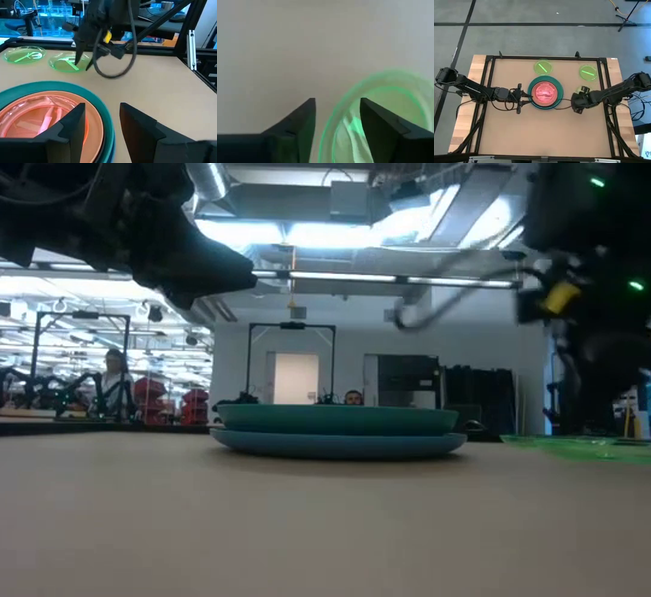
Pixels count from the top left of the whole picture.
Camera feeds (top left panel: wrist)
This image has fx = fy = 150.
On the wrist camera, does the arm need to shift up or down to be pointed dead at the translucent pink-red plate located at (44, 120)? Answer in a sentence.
For pointing at the translucent pink-red plate located at (44, 120), the required shift in the wrist image is down.
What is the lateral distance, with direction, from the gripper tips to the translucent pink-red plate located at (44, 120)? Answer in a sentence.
The sideways correction needed to align the end effector with the translucent pink-red plate located at (44, 120) is 0.092 m left.
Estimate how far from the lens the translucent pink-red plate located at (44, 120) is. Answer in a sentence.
In this image, the depth of the translucent pink-red plate located at (44, 120) is roughly 0.268 m.
